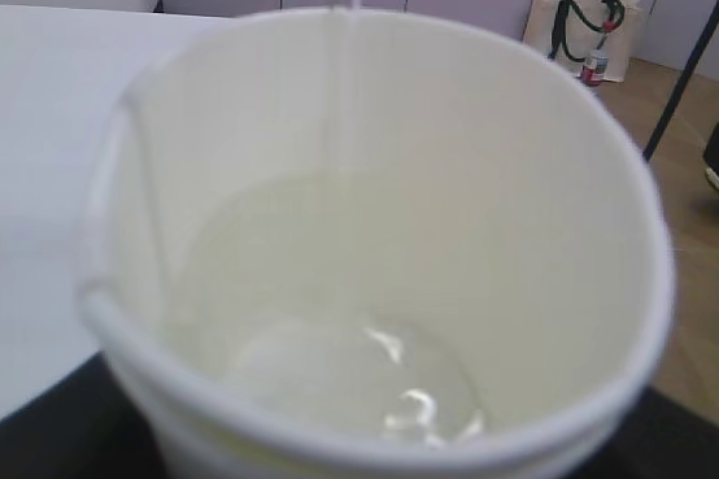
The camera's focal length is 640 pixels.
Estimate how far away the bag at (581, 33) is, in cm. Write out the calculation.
Physical size ~ 32.5 cm
Endpoints: (526, 26), (637, 41)
Size in the image = sqrt((637 - 526)**2 + (41 - 26)**2) = 112 px
Depth = focal length * physical size / size in the image = 640 * 32.5 / 112 = 185.7 cm
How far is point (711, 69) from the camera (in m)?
1.916
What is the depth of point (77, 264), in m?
0.264
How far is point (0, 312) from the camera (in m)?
0.241
